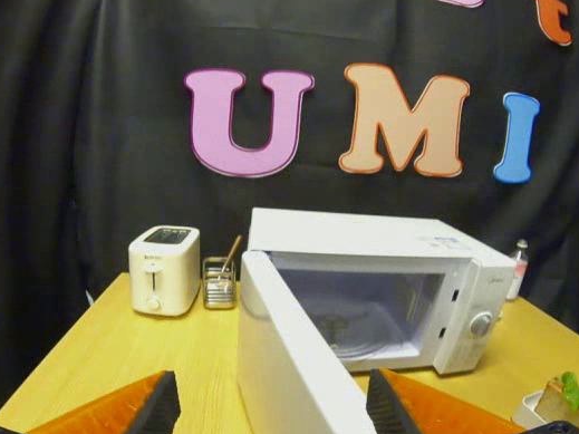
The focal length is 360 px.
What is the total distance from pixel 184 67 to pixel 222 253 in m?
0.538

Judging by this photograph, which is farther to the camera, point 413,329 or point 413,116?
point 413,116

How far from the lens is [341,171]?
0.849m

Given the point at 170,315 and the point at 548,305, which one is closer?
the point at 170,315

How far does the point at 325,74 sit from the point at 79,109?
2.011 ft

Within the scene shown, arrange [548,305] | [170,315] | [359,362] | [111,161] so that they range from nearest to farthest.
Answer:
[359,362] → [170,315] → [111,161] → [548,305]

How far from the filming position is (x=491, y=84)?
2.673ft

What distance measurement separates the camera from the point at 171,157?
0.823m

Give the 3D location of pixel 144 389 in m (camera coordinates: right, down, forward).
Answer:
(-0.056, 0.077, 0.116)

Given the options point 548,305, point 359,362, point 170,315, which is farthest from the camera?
point 548,305

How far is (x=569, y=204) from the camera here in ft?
2.928

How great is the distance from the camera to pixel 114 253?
85.1 cm

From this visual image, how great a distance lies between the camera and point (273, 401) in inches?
10.70

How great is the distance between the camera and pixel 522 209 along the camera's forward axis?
88.6 cm

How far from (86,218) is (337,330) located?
67.6 cm

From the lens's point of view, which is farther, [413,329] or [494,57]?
[494,57]

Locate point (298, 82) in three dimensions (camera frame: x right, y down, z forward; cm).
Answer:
(2.4, -36.4, 79.2)

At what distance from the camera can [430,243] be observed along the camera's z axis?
523 mm

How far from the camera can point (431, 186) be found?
2.863 ft

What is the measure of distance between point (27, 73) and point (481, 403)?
109.8 cm

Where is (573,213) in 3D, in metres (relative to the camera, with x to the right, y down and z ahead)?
(0.934, -0.019, 0.895)

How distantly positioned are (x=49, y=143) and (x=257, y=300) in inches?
26.49

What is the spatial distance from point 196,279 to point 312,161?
0.410 metres
